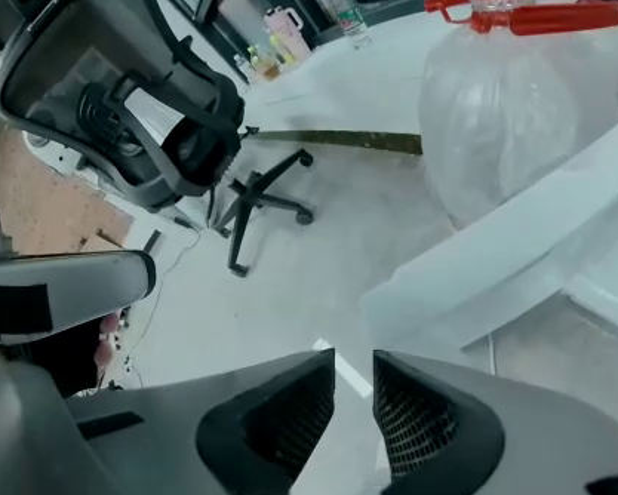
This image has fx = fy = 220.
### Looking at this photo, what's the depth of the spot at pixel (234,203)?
1080 mm.

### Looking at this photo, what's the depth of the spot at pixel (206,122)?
588 mm.

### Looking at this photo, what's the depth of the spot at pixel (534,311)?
302 mm.

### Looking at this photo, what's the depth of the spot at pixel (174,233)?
2198 mm.

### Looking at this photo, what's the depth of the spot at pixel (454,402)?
52 mm.

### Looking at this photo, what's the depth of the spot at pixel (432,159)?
232 mm.

